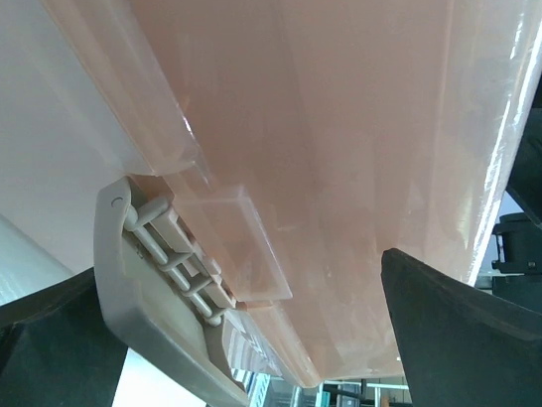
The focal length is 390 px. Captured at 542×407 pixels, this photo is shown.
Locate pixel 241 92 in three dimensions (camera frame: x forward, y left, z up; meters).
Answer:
(0.111, 0.008, 0.032)

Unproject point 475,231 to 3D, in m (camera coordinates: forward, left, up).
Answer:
(0.148, -0.080, -0.011)

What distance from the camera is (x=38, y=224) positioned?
0.201 meters

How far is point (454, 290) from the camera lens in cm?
9.8

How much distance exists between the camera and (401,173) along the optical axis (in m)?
0.127

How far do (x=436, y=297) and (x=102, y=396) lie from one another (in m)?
0.097

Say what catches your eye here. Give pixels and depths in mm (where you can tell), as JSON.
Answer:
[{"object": "grey latch", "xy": [151, 310]}, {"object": "pink wall", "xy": [349, 111], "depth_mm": 113}]

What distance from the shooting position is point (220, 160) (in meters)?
0.126

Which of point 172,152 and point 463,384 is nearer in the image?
point 463,384

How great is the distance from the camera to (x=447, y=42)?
0.098 m

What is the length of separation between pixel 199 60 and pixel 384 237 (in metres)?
0.094

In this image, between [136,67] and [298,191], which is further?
[298,191]

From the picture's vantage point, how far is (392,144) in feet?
0.393

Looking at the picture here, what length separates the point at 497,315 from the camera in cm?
8.1

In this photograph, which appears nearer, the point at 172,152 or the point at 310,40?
the point at 310,40

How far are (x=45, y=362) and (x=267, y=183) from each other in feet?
0.264

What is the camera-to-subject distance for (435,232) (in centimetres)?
14.6
